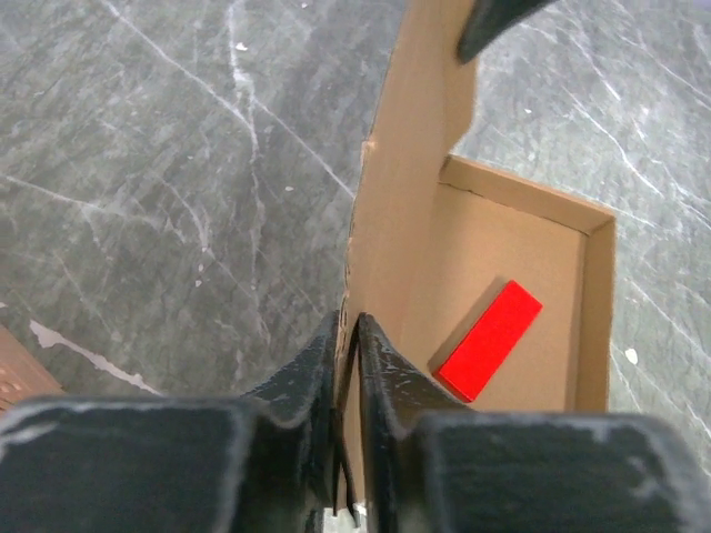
**Suppose you stand behind the camera facing the same way. Which shoulder, right or left, is the small red block at 480,354 farther from?**
left

**If the robot's rightward approach in the camera view was meant to end in line with the small red block at 480,354, which error did it make, overshot or stopped short?**
stopped short

